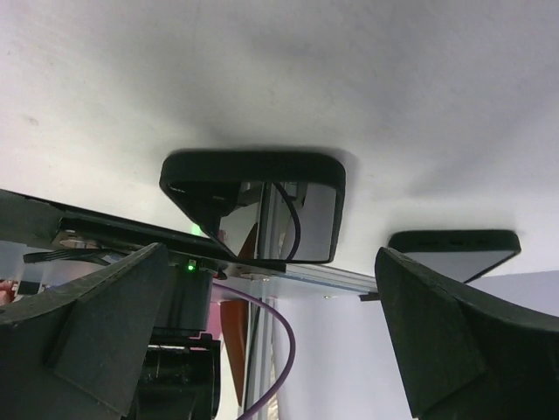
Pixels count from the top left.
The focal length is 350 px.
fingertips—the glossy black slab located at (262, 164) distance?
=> 4.1 centimetres.
